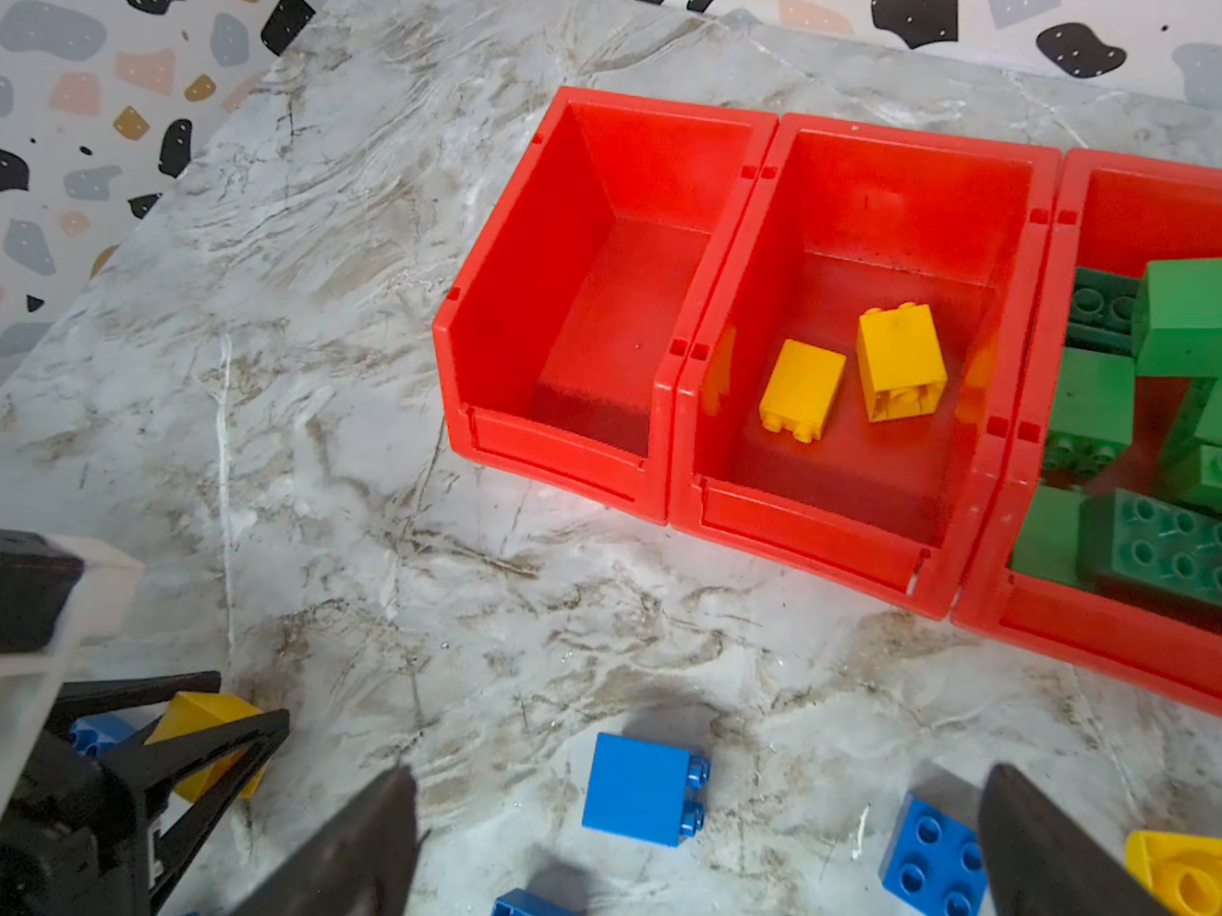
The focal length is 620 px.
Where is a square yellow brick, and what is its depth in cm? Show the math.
Pixel: (900, 343)
Opposite edges: (892, 309), (910, 416)
Span in pixels = sqrt((910 - 892)**2 + (416 - 309)**2) = 109 px
Physical span ~ 4.8 cm
Distance = focal length * physical span / span in pixels = 620 * 4.8 / 109 = 27.3 cm
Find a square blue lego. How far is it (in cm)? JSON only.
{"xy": [641, 805], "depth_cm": 23.6}
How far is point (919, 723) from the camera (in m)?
0.257
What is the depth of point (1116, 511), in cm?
23.6
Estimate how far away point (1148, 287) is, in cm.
24.5
